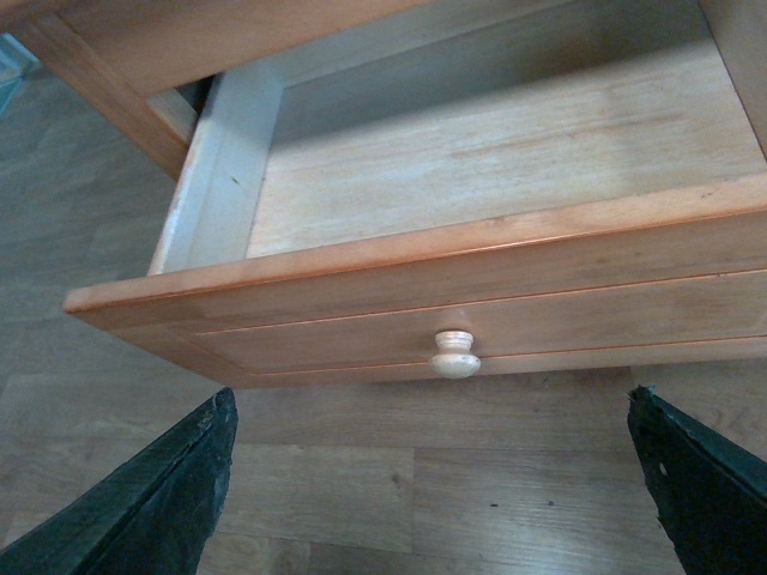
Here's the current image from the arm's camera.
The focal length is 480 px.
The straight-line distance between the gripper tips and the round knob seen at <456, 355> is 12.2 cm.
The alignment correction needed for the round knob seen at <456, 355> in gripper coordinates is 2.5 cm right and 6.5 cm down.
